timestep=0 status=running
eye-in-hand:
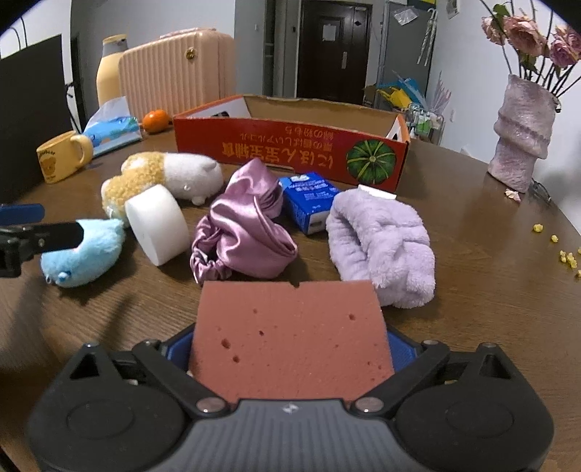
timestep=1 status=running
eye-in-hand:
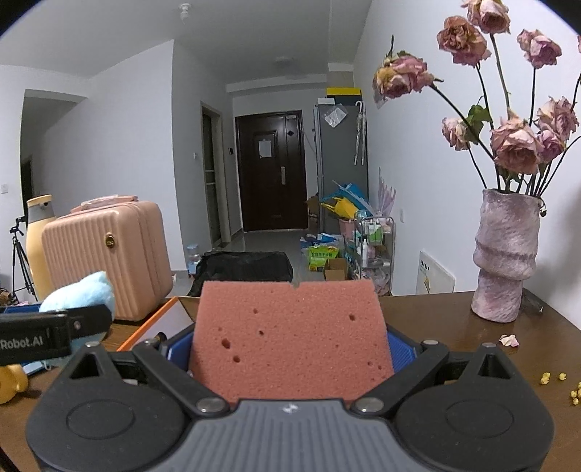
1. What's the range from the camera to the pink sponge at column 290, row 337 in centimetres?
11.8 centimeters from the camera.
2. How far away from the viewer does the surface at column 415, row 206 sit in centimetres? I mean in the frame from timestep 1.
Depth: 145.6 centimeters.
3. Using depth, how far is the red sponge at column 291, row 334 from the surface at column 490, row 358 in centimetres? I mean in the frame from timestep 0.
It's about 8.4 centimeters.
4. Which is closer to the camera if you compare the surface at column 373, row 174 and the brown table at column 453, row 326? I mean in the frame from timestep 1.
The nearer one is the brown table at column 453, row 326.
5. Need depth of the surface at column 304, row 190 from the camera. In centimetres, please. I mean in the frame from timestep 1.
That's 464.2 centimeters.
